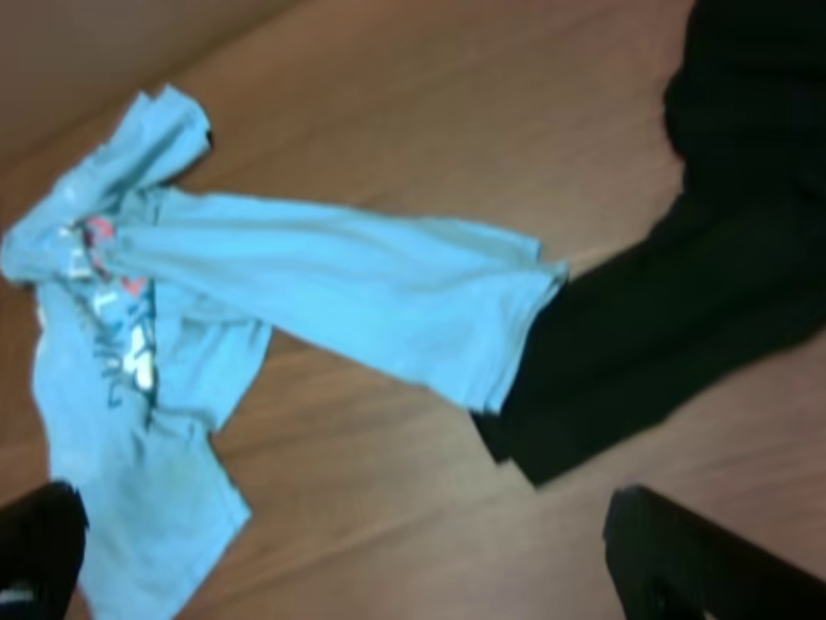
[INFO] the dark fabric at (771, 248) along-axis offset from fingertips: 11.4 inches
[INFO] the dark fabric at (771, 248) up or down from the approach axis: down
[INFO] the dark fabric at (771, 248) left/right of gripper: right
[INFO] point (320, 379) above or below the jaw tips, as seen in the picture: above
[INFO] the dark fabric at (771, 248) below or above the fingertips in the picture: above
